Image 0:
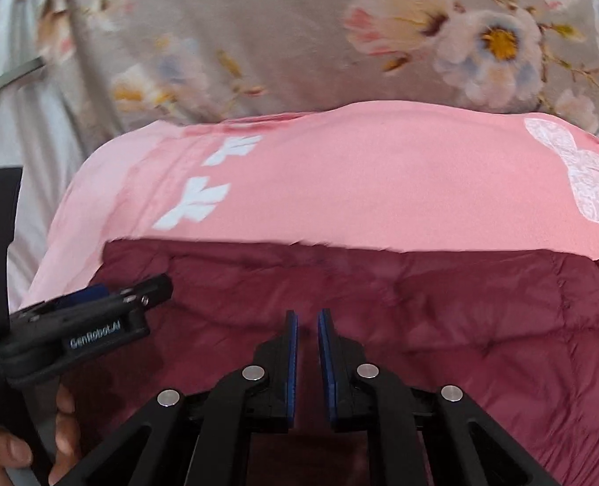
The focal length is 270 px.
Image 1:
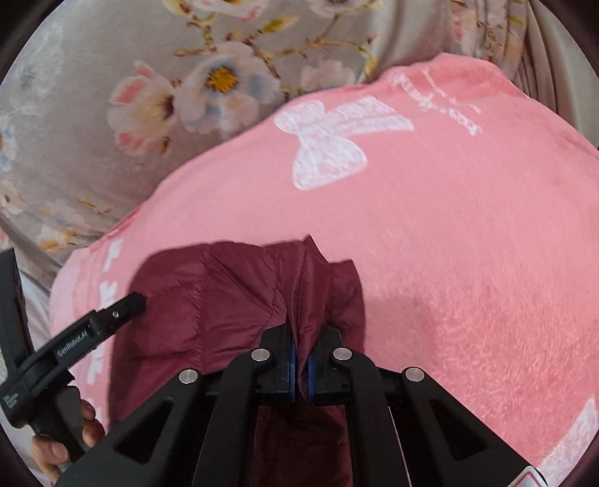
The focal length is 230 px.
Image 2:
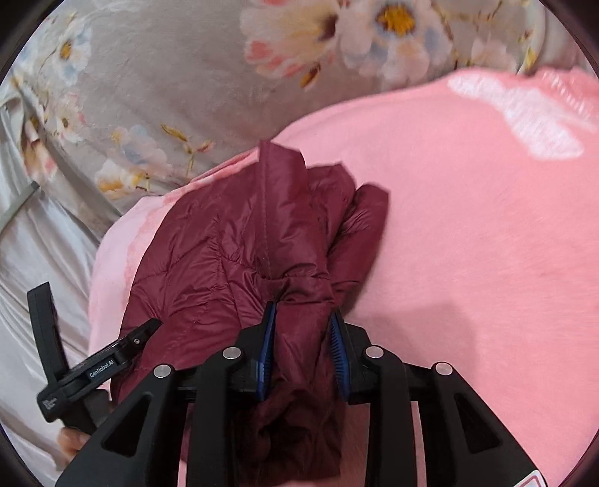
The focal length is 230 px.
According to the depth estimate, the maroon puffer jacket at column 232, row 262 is 15 centimetres from the camera.
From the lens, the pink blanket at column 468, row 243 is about 14 centimetres away.
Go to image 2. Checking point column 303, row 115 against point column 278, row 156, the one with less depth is point column 278, row 156.
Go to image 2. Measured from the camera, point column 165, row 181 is 51 centimetres away.
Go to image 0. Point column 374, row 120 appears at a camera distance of 39 centimetres.
